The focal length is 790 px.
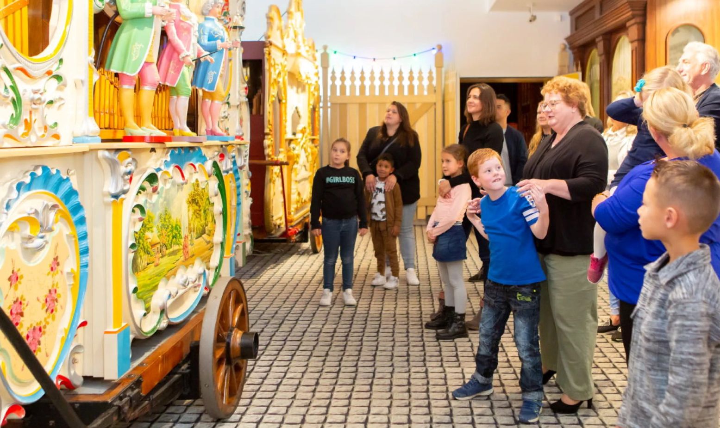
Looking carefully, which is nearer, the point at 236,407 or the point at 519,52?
the point at 236,407

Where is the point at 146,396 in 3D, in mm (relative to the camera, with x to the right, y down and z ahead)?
(-724, 620, 2672)

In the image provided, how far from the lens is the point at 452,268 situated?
4.77 metres

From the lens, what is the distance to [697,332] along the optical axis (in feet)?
6.24

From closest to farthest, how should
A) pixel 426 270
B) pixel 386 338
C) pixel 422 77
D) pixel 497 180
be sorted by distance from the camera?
pixel 497 180, pixel 386 338, pixel 426 270, pixel 422 77

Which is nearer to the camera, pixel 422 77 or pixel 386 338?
pixel 386 338

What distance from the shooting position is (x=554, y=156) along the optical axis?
3299mm

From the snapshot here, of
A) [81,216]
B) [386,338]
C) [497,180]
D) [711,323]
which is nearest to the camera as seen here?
[711,323]

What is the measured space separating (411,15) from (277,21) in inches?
172

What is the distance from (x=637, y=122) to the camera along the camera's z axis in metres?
3.43

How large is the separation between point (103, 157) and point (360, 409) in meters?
1.74

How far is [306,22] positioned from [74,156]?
9.44m

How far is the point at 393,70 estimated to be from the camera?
453 inches

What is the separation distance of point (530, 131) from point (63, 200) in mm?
12161

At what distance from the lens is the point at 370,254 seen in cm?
832

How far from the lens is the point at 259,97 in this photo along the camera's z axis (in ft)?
26.1

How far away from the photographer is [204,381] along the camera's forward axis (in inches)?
117

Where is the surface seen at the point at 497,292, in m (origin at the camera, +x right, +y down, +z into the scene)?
(0.60, 0.34, 3.46)

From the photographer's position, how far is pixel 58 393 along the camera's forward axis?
185cm

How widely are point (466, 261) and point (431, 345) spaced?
10.4ft

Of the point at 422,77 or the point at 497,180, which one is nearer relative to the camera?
the point at 497,180

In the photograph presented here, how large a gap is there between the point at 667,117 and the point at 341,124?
826 centimetres

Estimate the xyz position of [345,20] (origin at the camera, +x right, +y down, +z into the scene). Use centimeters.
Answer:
(-21, -279, 1134)
